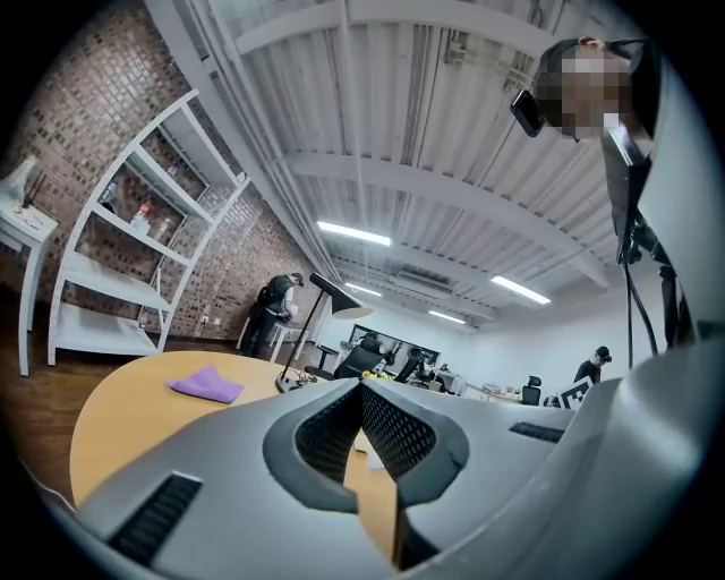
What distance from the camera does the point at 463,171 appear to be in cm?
150.2

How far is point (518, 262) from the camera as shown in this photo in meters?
2.323

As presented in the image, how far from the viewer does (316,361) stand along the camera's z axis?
385.3cm

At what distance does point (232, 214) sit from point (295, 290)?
246.7cm

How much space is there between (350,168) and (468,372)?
19.054 feet

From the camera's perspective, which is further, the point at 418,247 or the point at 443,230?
the point at 418,247

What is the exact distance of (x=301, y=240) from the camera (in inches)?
142.22

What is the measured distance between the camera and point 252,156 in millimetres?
1731

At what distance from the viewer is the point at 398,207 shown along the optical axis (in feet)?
8.029

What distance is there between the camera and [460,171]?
1.523 m

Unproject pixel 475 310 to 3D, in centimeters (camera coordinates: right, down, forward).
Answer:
(321.9, 62.2, 431.0)

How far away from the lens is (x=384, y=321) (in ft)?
17.347

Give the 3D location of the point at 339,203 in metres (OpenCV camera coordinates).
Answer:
(-0.385, -1.505, 2.809)

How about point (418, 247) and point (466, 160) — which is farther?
point (418, 247)

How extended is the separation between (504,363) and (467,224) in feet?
11.499

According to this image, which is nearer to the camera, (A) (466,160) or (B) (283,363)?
(A) (466,160)

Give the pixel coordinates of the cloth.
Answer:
[205,385]

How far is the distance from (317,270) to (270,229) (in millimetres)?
2313
